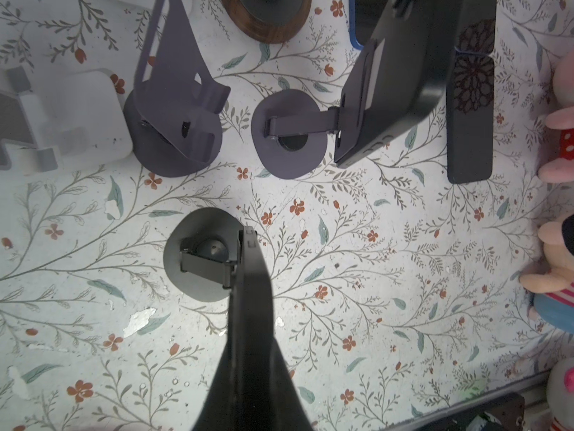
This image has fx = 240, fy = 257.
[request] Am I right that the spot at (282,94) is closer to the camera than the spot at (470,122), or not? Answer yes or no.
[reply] Yes.
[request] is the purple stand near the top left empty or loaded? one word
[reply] Empty
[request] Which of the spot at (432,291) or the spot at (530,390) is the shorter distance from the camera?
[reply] The spot at (432,291).
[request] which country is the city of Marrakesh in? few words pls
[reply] Morocco, in North Africa
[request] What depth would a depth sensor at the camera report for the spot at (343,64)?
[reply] Approximately 27.1 centimeters.
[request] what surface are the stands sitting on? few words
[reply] a floral-patterned covering
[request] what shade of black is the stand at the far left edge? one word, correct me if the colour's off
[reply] White
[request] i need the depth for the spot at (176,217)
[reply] Approximately 21.2 centimeters.
